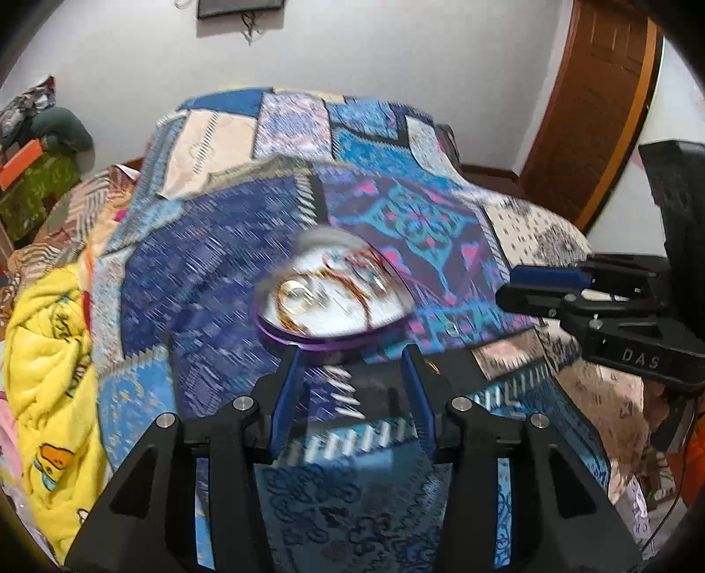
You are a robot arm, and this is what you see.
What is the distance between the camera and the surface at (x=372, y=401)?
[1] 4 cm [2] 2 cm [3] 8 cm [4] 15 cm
[4] 15 cm

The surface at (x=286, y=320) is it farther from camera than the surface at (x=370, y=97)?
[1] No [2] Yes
[1] No

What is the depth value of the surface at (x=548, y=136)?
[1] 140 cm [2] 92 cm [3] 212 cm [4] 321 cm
[1] 140 cm

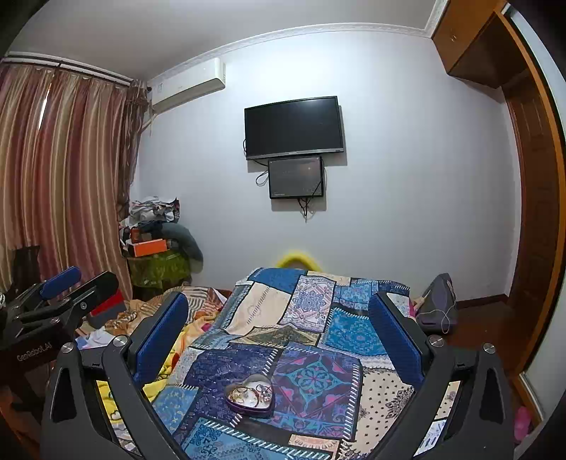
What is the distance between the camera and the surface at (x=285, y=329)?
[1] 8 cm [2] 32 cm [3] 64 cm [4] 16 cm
[3] 64 cm

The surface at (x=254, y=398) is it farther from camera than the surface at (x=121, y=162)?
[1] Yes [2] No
[2] No

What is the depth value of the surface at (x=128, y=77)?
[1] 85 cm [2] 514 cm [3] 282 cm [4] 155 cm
[4] 155 cm

